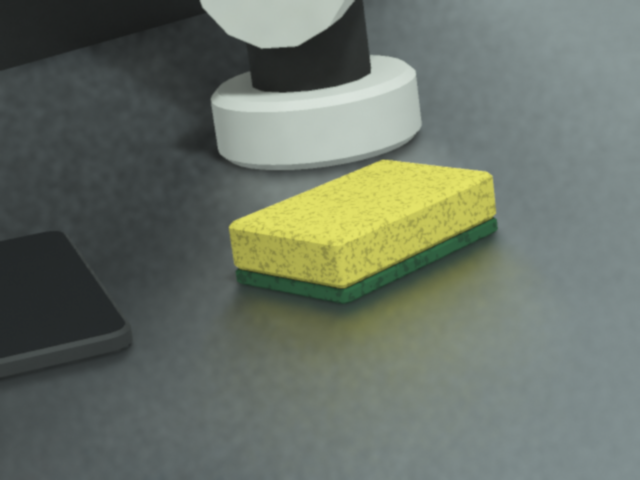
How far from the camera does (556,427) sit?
0.535 metres

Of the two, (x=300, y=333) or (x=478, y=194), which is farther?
(x=478, y=194)

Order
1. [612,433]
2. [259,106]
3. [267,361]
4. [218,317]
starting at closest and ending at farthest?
[612,433] < [267,361] < [218,317] < [259,106]

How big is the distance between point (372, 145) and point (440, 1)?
419 millimetres

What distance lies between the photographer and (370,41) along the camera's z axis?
3.773 feet

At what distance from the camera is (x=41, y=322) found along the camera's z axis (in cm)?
66.7

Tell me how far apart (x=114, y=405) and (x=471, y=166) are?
286mm

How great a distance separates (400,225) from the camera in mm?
682

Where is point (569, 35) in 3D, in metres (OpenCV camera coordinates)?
(0.156, -0.128, 1.086)

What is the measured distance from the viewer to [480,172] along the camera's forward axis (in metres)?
0.722

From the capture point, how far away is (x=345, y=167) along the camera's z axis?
0.856m

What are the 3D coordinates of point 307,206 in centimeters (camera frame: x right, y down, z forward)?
(-0.5, -1.4, 70.7)

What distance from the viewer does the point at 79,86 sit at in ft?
3.716

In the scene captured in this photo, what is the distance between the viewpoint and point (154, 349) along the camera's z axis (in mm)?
646

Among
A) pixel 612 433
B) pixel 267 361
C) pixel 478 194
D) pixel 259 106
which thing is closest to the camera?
pixel 612 433

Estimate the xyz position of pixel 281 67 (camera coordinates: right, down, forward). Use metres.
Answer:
(-0.019, -0.086, 0.869)

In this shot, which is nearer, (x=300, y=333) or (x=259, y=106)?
(x=300, y=333)

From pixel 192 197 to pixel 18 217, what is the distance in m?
0.086

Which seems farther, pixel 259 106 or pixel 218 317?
pixel 259 106

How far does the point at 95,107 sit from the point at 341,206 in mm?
398

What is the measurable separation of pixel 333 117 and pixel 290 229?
0.182 meters

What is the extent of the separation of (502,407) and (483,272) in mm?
133

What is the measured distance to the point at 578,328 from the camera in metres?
0.611
